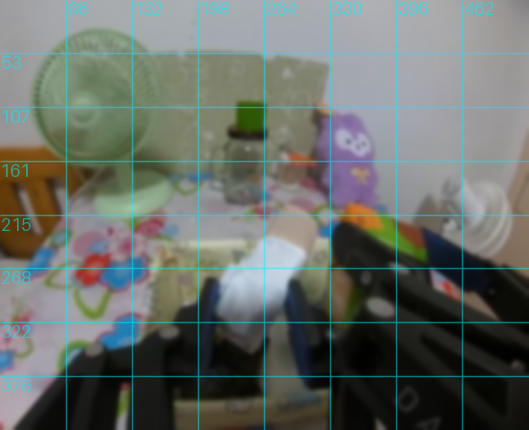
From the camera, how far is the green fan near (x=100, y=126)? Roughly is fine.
About 27 centimetres

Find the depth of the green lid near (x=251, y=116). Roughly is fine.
About 40 centimetres

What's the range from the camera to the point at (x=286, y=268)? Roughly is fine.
About 12 centimetres

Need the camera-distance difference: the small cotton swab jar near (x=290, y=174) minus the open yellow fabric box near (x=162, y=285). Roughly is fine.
About 33 centimetres

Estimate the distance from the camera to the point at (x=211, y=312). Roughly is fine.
About 9 centimetres

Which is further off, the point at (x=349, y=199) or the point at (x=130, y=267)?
The point at (x=349, y=199)

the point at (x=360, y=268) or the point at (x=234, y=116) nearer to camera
The point at (x=360, y=268)

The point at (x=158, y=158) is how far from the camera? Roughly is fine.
About 53 centimetres

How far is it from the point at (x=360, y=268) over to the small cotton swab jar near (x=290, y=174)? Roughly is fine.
About 45 centimetres

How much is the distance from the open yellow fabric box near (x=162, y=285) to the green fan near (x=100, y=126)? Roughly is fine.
About 24 centimetres

